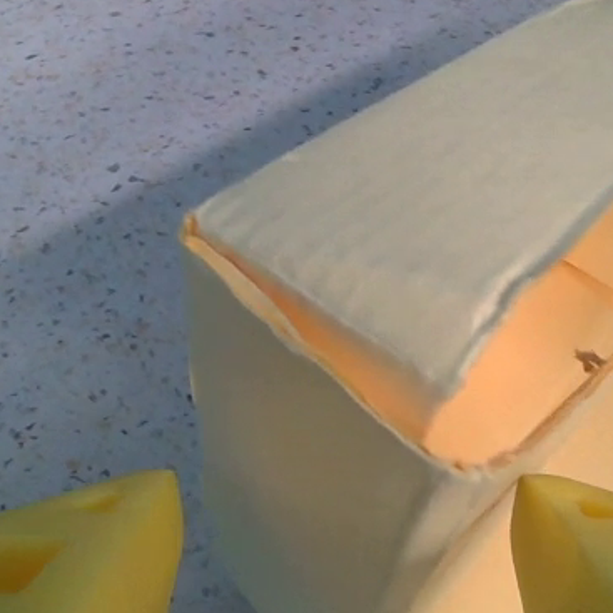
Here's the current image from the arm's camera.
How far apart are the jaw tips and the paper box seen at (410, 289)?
about 0.035 m
